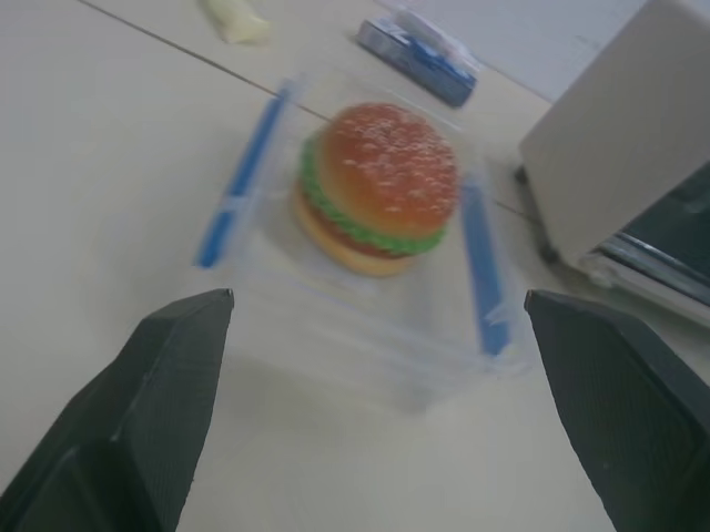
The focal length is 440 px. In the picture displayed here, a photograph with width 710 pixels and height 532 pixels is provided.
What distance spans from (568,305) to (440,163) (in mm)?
163

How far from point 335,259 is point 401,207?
0.150ft

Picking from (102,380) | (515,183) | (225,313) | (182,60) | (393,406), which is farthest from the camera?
(515,183)

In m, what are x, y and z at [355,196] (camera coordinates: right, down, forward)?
(0.000, -0.034, 0.212)

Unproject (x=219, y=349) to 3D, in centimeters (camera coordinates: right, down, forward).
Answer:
(-3.0, 1.8, 9.5)

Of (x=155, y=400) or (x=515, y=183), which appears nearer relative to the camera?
(x=155, y=400)

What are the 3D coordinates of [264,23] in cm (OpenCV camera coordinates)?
(-7.5, -20.3, 36.0)

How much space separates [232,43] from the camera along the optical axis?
0.325m

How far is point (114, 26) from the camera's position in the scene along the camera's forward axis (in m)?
0.281

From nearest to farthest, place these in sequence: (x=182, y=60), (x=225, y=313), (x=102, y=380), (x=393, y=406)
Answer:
(x=102, y=380) → (x=225, y=313) → (x=393, y=406) → (x=182, y=60)

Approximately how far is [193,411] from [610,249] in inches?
11.85

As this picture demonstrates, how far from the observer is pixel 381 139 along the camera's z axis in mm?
225

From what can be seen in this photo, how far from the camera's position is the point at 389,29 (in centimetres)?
45.9

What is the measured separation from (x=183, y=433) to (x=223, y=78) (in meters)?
0.273

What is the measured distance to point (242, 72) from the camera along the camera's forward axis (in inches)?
12.15

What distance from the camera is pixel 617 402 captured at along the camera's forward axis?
7.0 centimetres

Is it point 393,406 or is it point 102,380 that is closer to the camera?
point 102,380

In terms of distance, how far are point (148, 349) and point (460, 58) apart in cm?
50.5

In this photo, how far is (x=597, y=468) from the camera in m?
0.074

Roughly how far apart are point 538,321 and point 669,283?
0.265m

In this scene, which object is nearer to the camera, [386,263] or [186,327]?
[186,327]

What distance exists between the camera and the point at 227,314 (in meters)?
0.100

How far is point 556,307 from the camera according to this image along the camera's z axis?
0.291 feet
